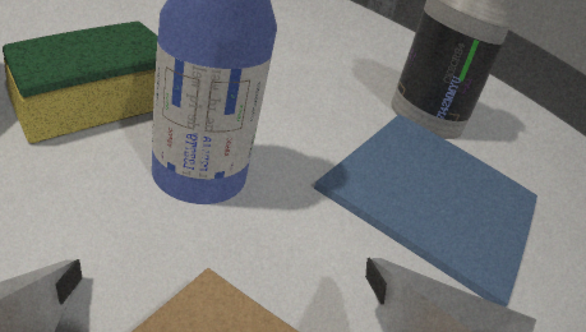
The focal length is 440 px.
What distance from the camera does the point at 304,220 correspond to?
0.198 meters

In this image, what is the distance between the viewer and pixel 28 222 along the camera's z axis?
15.6 cm

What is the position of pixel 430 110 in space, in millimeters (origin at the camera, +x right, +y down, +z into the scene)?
(93, -37, 281)

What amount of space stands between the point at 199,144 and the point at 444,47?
17.2 cm

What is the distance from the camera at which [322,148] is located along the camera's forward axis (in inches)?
9.73

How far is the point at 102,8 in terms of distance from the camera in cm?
35.5

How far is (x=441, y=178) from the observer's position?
24.3 cm

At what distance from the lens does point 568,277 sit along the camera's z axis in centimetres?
20.6

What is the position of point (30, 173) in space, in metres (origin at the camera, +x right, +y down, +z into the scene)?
(-0.123, 0.003, 0.178)

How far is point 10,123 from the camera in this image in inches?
7.94

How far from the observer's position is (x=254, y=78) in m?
0.162

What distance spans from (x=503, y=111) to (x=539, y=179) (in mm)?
100

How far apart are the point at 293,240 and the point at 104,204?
8.4 centimetres
